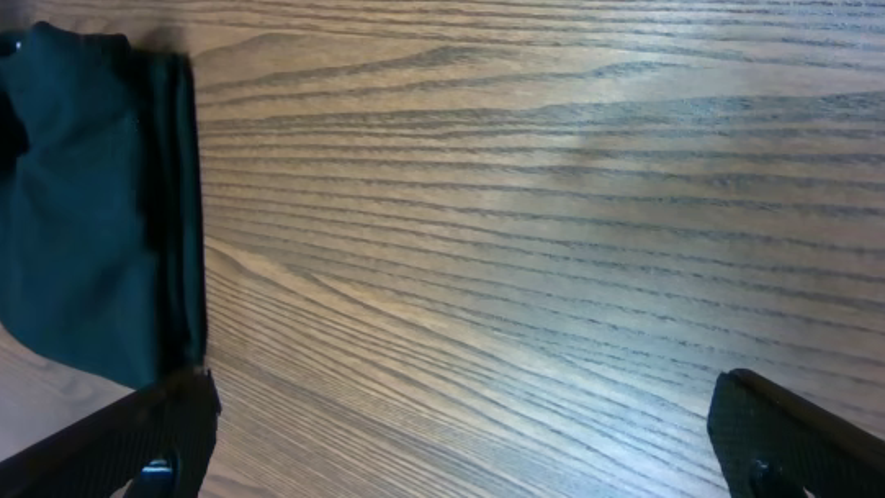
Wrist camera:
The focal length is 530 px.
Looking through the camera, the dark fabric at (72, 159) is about 12.3 inches away.
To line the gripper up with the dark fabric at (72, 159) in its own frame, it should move 9.2 inches left and 1.4 inches down.
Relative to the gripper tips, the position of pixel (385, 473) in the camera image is lower.
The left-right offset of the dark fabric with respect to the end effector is 9.2 inches left.
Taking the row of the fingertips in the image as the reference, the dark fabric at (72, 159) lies above it.
